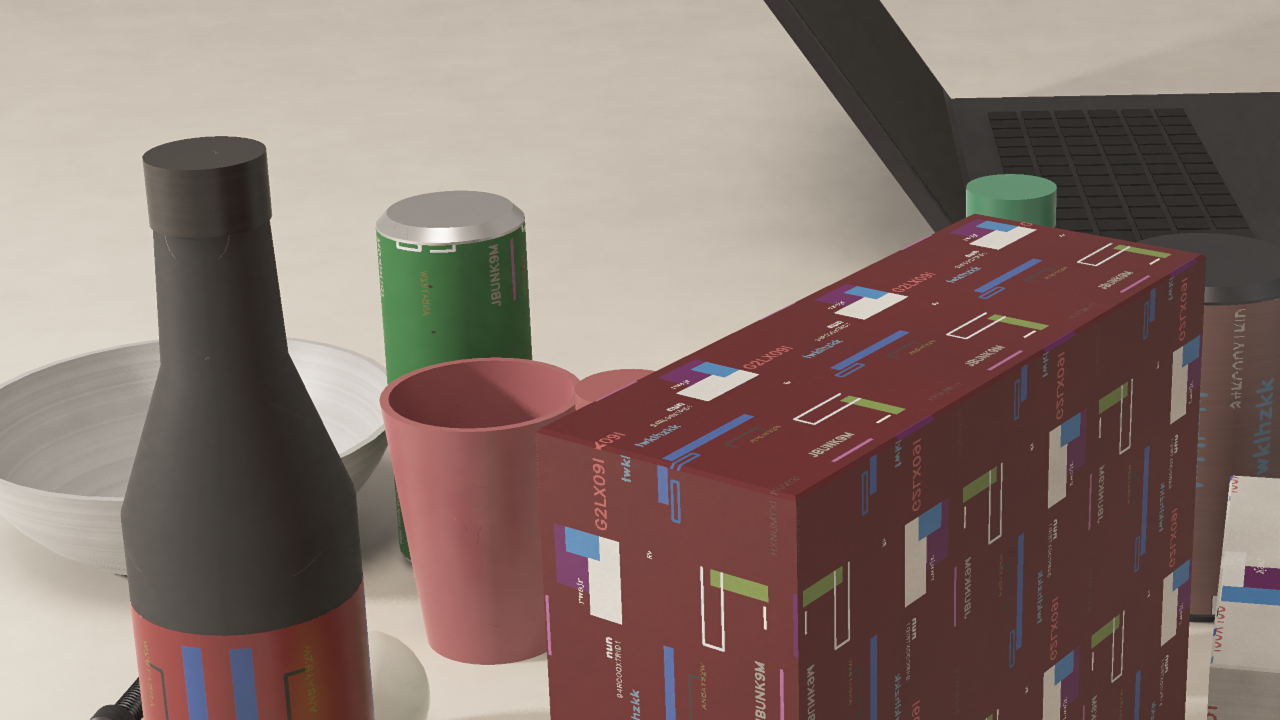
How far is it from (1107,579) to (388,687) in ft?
0.920

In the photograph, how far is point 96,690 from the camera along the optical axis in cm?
85.0

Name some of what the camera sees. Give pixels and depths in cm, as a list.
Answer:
- bottle (236, 473): 62.0 cm

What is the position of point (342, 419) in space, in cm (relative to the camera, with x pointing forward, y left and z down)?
(99.6, 11.7, 2.3)

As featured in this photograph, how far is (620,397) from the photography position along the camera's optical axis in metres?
0.506

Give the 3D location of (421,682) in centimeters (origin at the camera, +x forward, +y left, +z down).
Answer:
(78.6, 6.8, 10.0)

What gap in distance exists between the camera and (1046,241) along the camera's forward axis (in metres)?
0.590

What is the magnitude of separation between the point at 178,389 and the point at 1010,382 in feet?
0.716

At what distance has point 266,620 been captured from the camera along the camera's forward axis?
0.628 meters

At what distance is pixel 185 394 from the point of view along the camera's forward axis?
62.1 centimetres

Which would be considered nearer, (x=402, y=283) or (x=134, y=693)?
(x=134, y=693)

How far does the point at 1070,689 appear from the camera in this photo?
56.4 centimetres

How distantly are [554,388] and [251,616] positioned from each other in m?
0.256

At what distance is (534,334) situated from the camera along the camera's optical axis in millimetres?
1165

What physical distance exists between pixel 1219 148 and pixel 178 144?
863 millimetres

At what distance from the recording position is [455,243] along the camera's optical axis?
34.40 inches

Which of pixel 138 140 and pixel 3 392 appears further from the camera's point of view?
pixel 138 140

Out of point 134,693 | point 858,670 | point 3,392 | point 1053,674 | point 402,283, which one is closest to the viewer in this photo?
point 858,670
